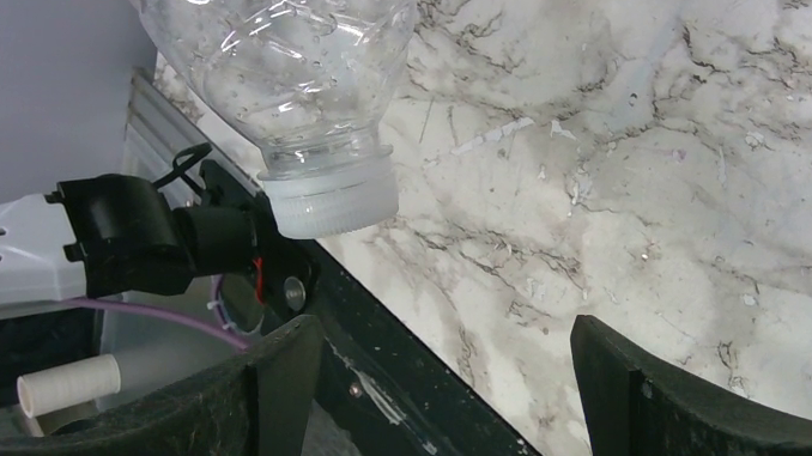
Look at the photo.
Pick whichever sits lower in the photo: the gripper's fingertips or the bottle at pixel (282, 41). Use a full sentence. In the photo, the gripper's fingertips appear lower than the bottle at pixel (282, 41).
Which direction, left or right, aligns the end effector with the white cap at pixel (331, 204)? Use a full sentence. To grasp the white cap at pixel (331, 204), the jaws have to slide left.
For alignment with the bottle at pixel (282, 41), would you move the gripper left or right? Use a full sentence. Measured against the claw, the bottle at pixel (282, 41) lies left.
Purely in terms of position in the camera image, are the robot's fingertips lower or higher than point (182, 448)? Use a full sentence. In the camera image, the robot's fingertips appear higher than point (182, 448).
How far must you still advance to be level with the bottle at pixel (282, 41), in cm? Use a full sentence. Measured along the approach axis, the fingertips are short of the bottle at pixel (282, 41) by 1.6 centimetres.
